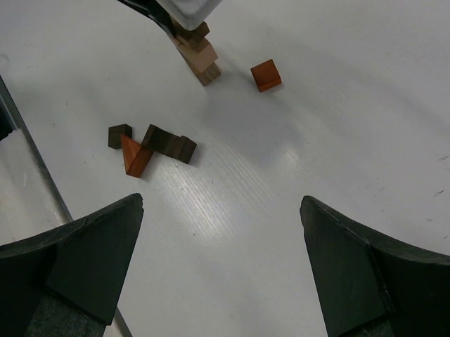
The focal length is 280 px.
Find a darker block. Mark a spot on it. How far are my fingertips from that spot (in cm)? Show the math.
Where the fingertips would meet: pixel (220, 201), depth ≈ 14.9 cm
Darker block: pixel (114, 131), depth ≈ 38.9 cm
Forward = object depth - fingertip depth = 38.9 - 14.9 = 24.0 cm
Right of the fingertips ≈ -15.8 cm
Down from the fingertips ≈ -6.8 cm
Distance = √(forward² + right² + down²) = √(24.0² + (-15.8)² + (-6.8)²) = 29.5 cm
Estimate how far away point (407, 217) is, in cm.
27.9
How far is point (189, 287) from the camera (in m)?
0.327
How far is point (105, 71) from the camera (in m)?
0.438
